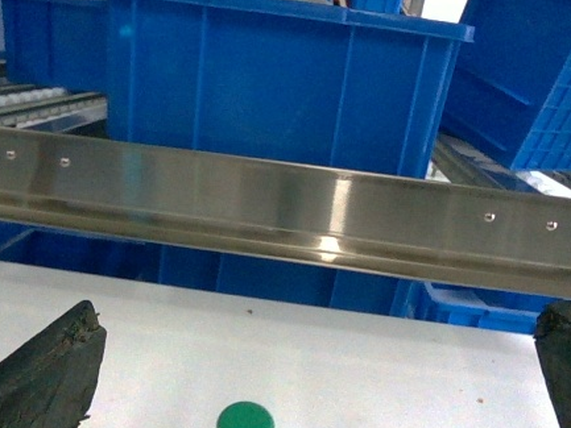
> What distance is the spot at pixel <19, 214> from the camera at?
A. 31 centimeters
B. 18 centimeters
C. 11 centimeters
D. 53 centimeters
D
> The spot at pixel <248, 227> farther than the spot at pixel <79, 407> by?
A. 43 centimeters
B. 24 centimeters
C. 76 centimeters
A
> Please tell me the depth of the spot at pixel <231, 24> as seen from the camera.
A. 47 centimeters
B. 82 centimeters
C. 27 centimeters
A
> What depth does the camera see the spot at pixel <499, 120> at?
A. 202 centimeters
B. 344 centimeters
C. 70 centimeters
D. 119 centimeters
C
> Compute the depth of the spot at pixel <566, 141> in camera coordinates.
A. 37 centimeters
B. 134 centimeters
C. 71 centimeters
C
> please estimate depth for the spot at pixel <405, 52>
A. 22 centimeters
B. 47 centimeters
B
